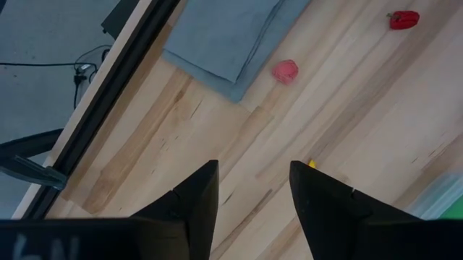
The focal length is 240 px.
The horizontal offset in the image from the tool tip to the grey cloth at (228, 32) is 1.6 cm left.
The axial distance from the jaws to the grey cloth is 20.2 cm.
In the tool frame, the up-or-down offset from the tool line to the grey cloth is 7.2 cm up.
